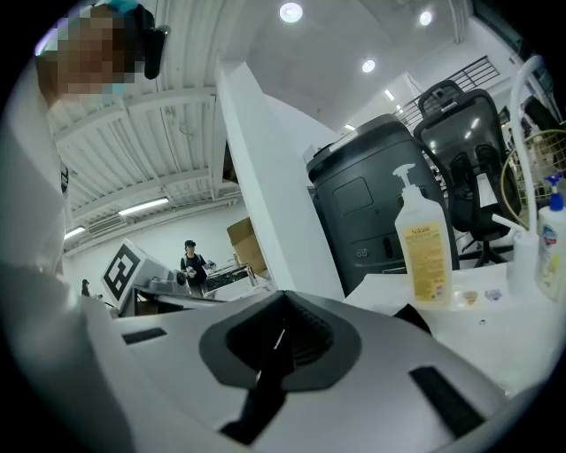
- depth check: the point at column 376, row 287 vs the point at column 248, row 113, which is farther
Reply in plain English.
- Of the two, the point at column 376, row 287 and the point at column 248, row 113, the farther is the point at column 248, row 113.
- 600 cm: is the point at column 220, row 249 farther than that from the camera? (Y/N)
- N
- What's the distance from my viewpoint to the point at column 210, row 190? No need to be exact. Reply in plain English.
- Along the camera's viewing axis, the point at column 210, row 190 is 329 cm out.
- distance from camera to the point at column 289, row 253? No need to be exact. Reply in plain English.
- The point at column 289, row 253 has a depth from the camera of 52 cm.
- Camera-to-point at column 278, row 125 range? No need to be exact. Reply in plain English.
- Along the camera's viewing axis, the point at column 278, row 125 is 66 cm out.
- Estimate the camera's range to the point at column 200, row 117. No need to be exact. Reply in plain English.
- The point at column 200, row 117 appears at a camera distance of 142 cm.
- What's the 3D distance the point at column 376, row 287 to the point at column 278, row 125? No need to be exact. Reply in plain English.
- The straight-line distance between the point at column 376, row 287 and the point at column 278, row 125 is 89 cm.
